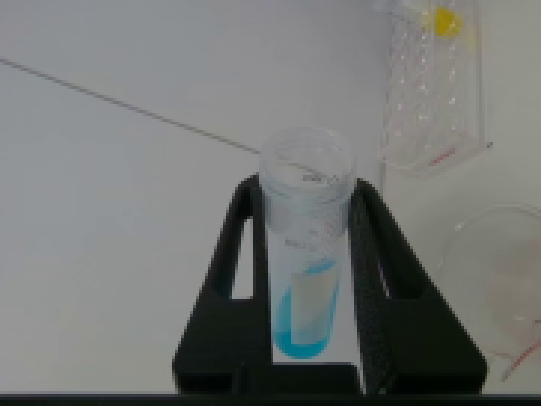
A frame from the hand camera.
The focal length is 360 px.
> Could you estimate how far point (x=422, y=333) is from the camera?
6.9 cm.
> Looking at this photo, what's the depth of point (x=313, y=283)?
13.4 cm.
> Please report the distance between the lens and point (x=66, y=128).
40.0 cm.
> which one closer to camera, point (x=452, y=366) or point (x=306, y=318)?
Point (x=452, y=366).
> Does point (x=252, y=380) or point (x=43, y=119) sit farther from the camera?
Point (x=43, y=119).
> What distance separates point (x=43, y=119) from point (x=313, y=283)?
39.0 cm.
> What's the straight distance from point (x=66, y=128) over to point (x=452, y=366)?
43.8 cm.
